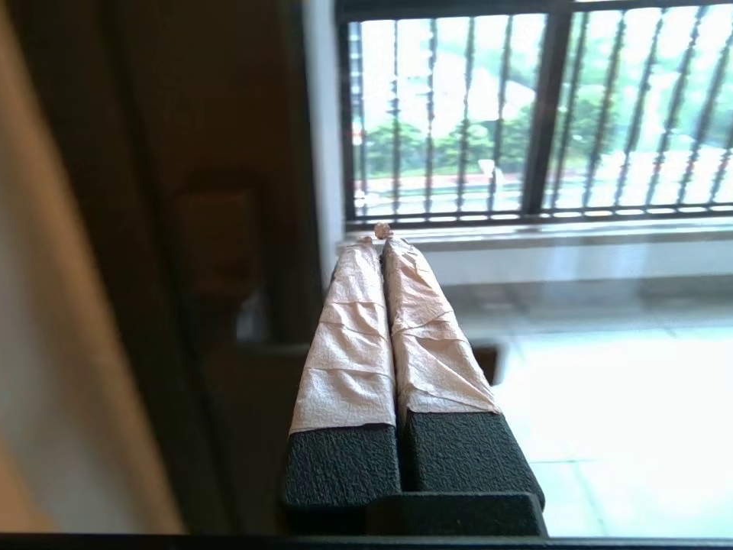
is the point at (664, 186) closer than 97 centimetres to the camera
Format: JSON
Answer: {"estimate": false}
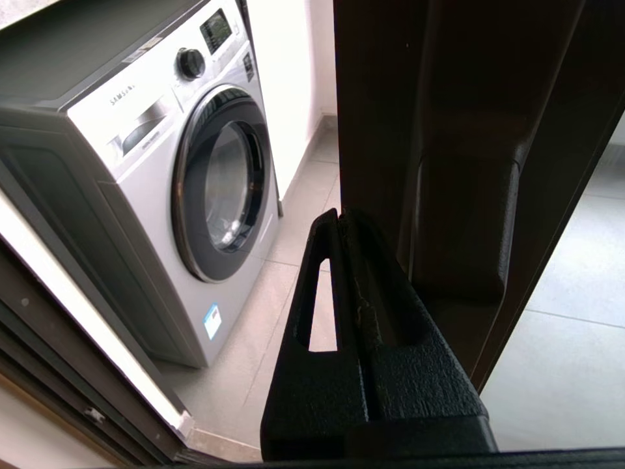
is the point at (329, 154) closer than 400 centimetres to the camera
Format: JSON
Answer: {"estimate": true}
